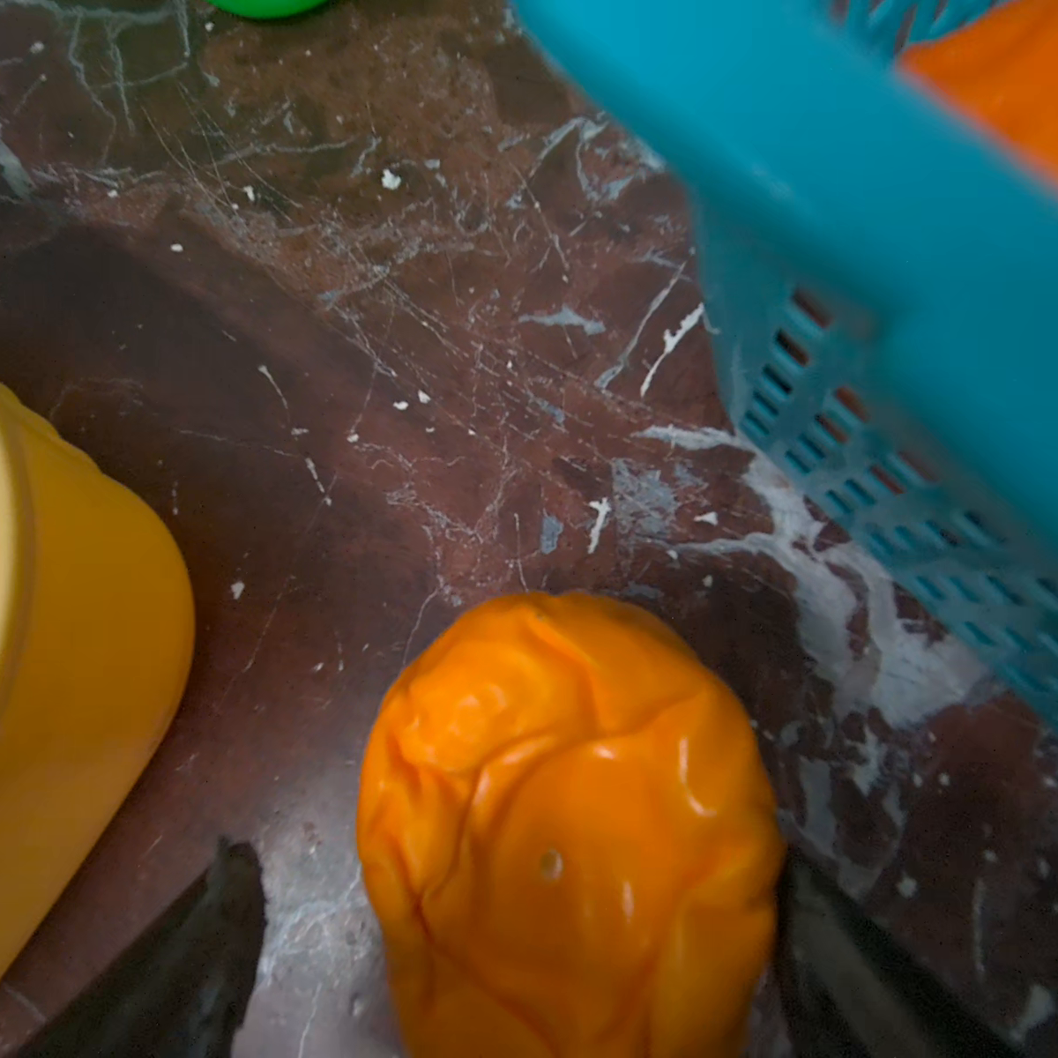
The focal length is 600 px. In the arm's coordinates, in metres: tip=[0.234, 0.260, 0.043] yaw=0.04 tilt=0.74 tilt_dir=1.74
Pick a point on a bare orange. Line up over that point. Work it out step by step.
Bare orange: pixel (568, 804)
Going straight down, the gripper lands at: (510, 872)
Offset right in the picture ~ 0.009 m
Offset up in the picture ~ 0.012 m
Picture right, in the arm's axes = (cos(yaw), sin(yaw)) = (cos(0.04), sin(0.04)) = (0.999, 0.040)
Picture up, in the arm's axes = (-sin(yaw), cos(yaw)) = (-0.040, 0.999)
Move = offset right * picture right + offset up * picture up = 0.009 * (0.999, 0.040) + 0.012 * (-0.040, 0.999) = (0.009, 0.012) m
Goal = tip + move = (0.234, 0.260) + (0.009, 0.012) = (0.243, 0.272) m
Length of the move = sqrt(0.009**2 + 0.012**2) = 0.015 m
Already lined up (within 0.02 m)? 0.015 < 0.02, so yes
